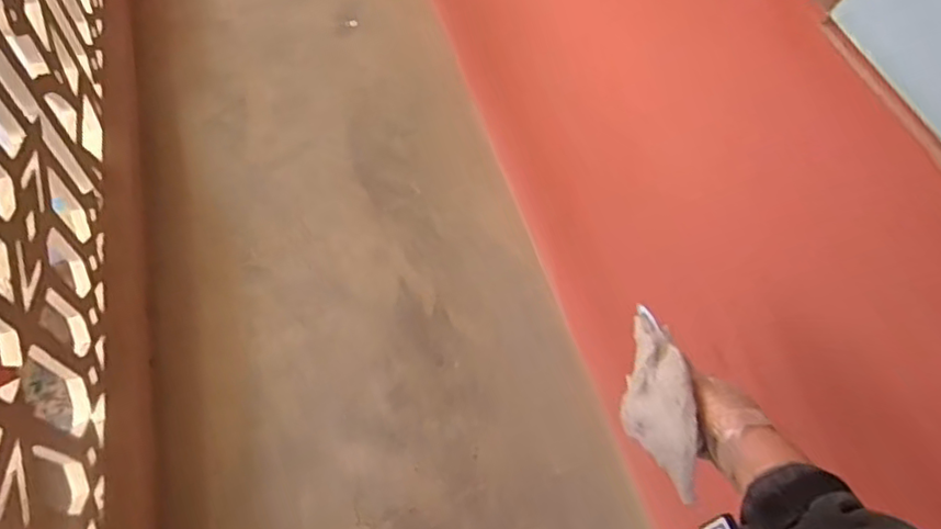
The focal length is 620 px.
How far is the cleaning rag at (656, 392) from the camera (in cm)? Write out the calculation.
Edge pixels: (653, 315), (681, 501)
Physical size ≈ 20.4 cm
Size in the image = sqrt((681 - 653)^2 + (501 - 315)^2) = 188 px
Depth = focal length * physical size / size in the image = 620 * 20.4 / 188 = 67.3 cm
